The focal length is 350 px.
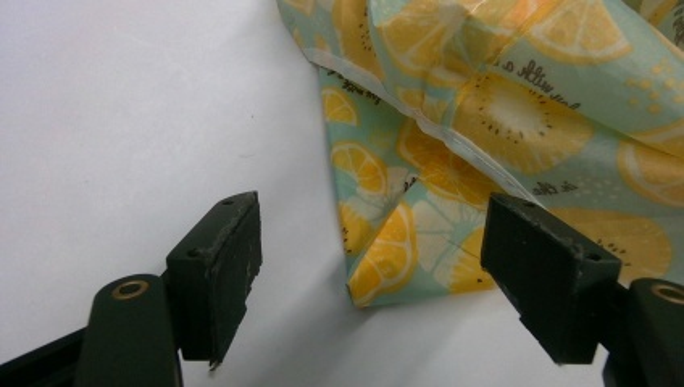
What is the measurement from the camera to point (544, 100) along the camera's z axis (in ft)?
0.346

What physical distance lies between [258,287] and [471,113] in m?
0.100

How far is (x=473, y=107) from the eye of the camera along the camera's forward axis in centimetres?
11.4

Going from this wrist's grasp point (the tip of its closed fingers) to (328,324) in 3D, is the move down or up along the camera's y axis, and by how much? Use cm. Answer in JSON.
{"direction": "down", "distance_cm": 4.3}

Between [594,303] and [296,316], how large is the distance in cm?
9.6

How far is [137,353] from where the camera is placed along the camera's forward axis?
0.051m

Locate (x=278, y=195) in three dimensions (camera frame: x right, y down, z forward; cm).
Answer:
(-2.7, 0.1, 15.3)

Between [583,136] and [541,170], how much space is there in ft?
0.049

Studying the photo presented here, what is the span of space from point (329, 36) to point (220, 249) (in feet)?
0.378

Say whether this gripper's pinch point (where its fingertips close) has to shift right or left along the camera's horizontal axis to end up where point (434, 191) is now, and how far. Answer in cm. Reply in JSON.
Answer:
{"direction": "right", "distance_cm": 2.5}

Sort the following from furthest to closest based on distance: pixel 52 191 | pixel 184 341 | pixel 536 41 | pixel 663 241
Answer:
pixel 52 191, pixel 663 241, pixel 536 41, pixel 184 341

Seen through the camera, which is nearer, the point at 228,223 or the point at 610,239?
the point at 228,223

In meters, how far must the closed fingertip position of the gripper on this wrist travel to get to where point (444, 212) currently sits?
0.034

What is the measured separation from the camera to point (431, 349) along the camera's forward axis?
0.130 meters

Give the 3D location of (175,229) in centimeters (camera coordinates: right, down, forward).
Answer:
(-6.8, 1.5, 14.4)

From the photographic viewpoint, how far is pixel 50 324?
4.96 inches

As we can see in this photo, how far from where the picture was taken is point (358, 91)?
0.168 meters

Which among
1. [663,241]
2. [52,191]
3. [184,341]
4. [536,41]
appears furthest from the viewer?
[52,191]

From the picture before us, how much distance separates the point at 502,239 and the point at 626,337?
32 mm

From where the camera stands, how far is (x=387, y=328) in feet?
0.434

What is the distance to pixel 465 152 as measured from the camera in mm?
123

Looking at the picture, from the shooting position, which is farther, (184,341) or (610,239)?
(610,239)

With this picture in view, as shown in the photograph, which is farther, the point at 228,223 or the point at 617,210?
the point at 617,210

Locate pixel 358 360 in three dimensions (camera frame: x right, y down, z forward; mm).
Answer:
(7, 61, 127)

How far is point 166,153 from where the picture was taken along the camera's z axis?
0.158 meters

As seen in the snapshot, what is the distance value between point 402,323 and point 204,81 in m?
0.148

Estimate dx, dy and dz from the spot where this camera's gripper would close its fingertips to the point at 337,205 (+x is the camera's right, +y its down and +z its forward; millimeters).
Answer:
(-12, -1, 36)
